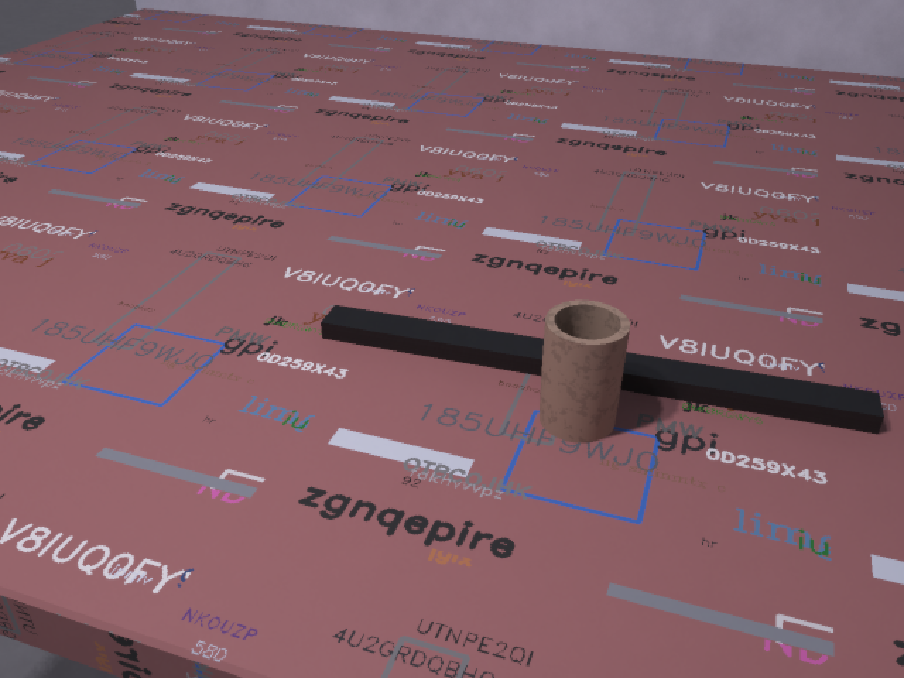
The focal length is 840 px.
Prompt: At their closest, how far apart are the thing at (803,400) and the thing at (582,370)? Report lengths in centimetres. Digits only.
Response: 1.0

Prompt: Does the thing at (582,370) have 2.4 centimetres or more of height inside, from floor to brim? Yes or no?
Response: yes

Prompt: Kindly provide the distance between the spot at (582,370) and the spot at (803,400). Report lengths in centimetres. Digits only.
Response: 11.0

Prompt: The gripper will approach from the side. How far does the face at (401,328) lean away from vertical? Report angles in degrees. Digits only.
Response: 89

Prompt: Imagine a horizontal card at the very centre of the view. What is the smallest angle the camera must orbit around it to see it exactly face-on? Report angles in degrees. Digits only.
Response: 57

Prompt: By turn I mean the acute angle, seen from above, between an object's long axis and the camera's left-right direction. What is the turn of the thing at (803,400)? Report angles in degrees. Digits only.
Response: 17

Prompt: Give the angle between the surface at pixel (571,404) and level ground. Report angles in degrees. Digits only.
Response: 89

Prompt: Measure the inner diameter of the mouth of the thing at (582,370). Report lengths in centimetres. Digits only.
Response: 2.8

